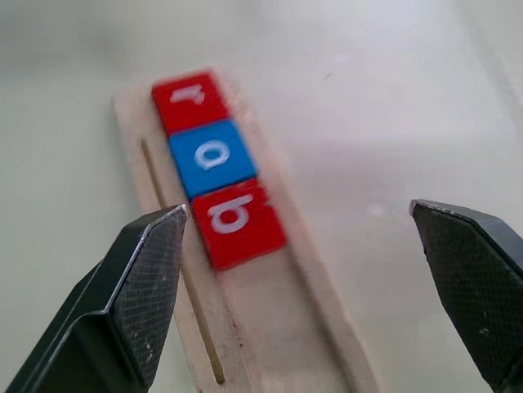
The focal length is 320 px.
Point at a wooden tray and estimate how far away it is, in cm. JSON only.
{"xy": [264, 325], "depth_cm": 12.1}
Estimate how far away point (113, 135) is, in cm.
14.6
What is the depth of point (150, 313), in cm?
7.1
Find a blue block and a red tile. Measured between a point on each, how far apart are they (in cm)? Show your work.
Blue block: pixel (213, 160), depth ≈ 13.7 cm
Red tile: pixel (234, 216), depth ≈ 12.8 cm
Offset in the image plane ≈ 2.5 cm
Depth offset = 13.7 - 12.8 = 0.9 cm
Straight-line distance = √(offset in the image plane² + depth offset²) = √(2.5² + 0.9²) = 2.7 cm
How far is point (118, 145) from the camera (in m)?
0.144
